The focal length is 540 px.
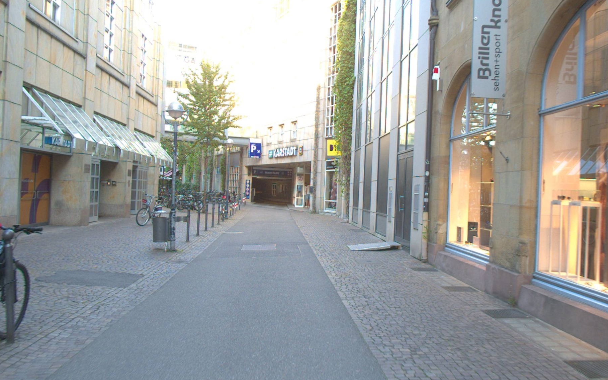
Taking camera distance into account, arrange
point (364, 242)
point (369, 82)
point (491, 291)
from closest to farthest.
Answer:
point (491, 291) < point (364, 242) < point (369, 82)

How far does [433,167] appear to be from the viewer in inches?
461

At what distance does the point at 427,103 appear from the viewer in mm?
11853

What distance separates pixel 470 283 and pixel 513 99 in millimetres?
3019

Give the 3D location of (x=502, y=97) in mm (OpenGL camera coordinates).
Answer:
(2863, 1268, -7760)

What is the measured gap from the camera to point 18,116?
44.9 feet

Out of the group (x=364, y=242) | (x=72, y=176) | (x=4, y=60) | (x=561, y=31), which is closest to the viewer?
(x=561, y=31)

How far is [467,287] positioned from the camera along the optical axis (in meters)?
8.67

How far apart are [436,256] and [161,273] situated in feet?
18.0

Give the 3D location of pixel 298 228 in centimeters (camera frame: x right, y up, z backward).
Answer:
(-19, -141, -2077)

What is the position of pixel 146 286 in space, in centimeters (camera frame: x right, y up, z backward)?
(-256, -149, -881)

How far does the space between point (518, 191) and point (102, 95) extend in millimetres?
16835

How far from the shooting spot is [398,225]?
578 inches

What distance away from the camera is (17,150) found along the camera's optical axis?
13702 mm

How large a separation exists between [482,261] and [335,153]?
19.9 metres

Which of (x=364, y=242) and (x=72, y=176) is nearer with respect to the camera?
(x=364, y=242)

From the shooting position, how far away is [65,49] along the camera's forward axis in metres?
16.7

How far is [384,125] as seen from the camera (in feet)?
54.9

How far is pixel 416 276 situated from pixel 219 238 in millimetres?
8878

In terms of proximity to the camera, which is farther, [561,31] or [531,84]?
[531,84]

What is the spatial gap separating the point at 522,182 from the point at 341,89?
60.6 feet

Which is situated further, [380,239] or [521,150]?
[380,239]

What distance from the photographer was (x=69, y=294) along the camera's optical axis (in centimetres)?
761
